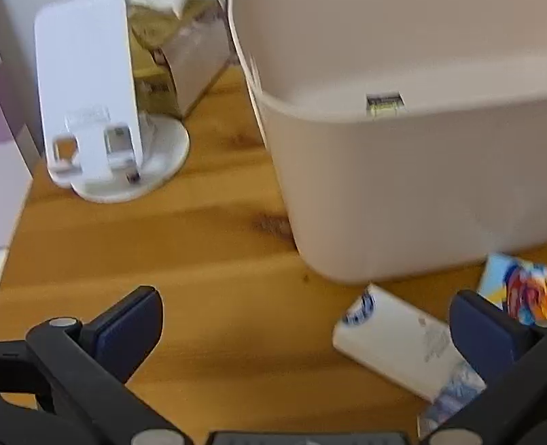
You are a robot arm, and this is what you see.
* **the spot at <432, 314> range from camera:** 0.243 metres
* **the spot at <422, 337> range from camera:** 0.221 metres
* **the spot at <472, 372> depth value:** 0.197 metres
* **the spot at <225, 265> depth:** 0.288 metres
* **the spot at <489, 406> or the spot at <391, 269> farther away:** the spot at <391, 269>
